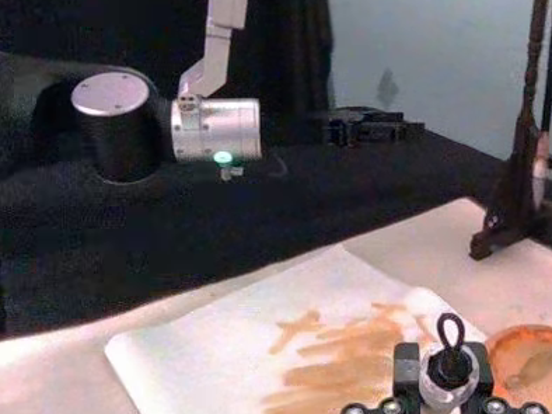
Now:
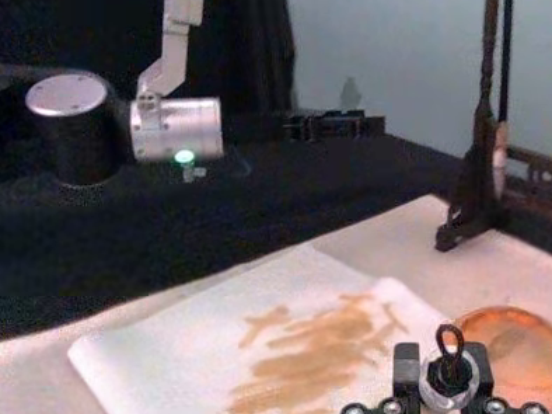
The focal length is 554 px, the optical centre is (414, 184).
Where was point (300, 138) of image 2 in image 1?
[338, 142]
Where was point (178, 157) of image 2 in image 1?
[217, 158]
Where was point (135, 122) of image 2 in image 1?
[175, 122]
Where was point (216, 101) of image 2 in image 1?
[255, 103]
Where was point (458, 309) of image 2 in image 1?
[492, 325]
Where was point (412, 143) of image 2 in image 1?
[449, 143]
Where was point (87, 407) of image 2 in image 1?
[122, 408]
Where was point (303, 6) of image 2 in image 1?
out of view
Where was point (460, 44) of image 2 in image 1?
[502, 45]
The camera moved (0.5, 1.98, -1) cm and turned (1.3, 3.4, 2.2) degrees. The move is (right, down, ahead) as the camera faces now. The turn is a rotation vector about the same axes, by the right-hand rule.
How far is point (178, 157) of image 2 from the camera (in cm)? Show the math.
Same point in image 1: (217, 158)
Lens distortion: small
Corrected for the turn = (217, 158) rotated by (-1.3, -3.4, -2.2) degrees = (179, 179)
Disparity in y = 179 - 157 = 22 px
Pixels from centre = 179 - 184 = -5 px
Depth = (focal length * move down - pixels from centre * move ahead) / disparity = (554 * 1.98 - (-5) * (-1)) / 22 = (1096.92 - 5) / 22 = 1091.92 / 22 = 49.6 cm
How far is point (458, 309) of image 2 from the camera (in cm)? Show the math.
Same point in image 1: (492, 325)
Lens distortion: small
Corrected for the turn = (492, 325) rotated by (-1.3, -3.4, -2.2) degrees = (465, 335)
Disparity in y = 335 - 309 = 26 px
Pixels from centre = 335 - 184 = 151 px
Depth = (focal length * move down - pixels from centre * move ahead) / disparity = (554 * 1.98 - 151 * (-1)) / 26 = (1096.92 - (-151)) / 26 = 1247.92 / 26 = 48.0 cm
